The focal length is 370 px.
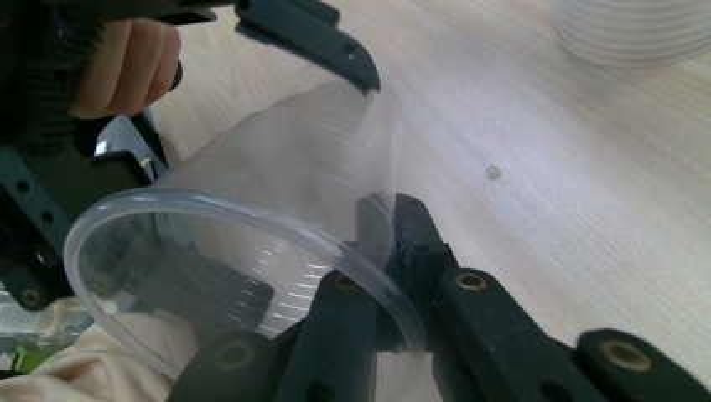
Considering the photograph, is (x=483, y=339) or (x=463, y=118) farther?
(x=463, y=118)

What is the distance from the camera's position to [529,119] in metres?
0.153

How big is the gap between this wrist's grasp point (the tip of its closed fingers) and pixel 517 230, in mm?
62

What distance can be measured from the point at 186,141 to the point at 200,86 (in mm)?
47

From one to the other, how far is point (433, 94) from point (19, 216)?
6.48 inches

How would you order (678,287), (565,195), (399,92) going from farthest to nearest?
(399,92)
(565,195)
(678,287)

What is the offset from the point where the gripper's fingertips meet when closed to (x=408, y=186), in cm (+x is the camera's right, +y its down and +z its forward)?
(1.6, -1.5, 5.6)

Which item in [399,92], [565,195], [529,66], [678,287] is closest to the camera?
[678,287]

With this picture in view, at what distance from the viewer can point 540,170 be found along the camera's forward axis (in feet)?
0.473

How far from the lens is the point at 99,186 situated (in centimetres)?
10.8

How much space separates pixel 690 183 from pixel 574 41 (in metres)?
0.069

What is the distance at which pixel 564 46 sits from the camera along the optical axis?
0.156 m

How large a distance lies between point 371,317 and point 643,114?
137 millimetres

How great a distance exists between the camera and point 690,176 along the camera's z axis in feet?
0.399

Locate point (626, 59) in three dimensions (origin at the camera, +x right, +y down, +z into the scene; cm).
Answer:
(10.5, -5.5, 13.9)

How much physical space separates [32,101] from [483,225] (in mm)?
152

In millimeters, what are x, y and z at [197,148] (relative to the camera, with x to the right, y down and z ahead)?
(-109, -37, 252)

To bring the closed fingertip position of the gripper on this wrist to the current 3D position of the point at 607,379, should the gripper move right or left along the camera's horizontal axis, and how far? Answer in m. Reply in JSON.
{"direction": "right", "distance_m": 0.027}

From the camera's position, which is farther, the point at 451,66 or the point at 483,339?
the point at 451,66

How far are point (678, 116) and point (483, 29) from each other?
8.9cm

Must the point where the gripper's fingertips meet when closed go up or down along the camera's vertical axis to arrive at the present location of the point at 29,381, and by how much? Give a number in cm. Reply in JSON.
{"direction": "down", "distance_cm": 11.1}

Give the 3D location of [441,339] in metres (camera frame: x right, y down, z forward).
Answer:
(0.018, 0.029, 0.076)

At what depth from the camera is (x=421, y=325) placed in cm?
7.9

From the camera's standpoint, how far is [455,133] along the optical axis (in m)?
0.166

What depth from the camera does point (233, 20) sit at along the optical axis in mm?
283

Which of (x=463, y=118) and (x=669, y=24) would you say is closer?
(x=669, y=24)

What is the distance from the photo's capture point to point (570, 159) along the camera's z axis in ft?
0.461
